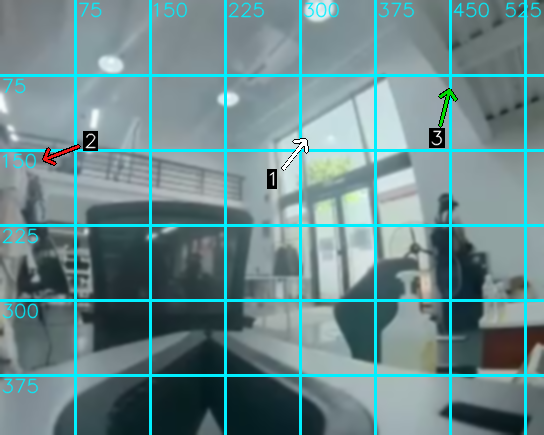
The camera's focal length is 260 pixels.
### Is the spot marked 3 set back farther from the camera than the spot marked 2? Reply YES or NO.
NO.

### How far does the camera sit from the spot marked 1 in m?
Approximately 6.48 m.

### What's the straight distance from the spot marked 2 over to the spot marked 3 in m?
Approximately 7.02 m.

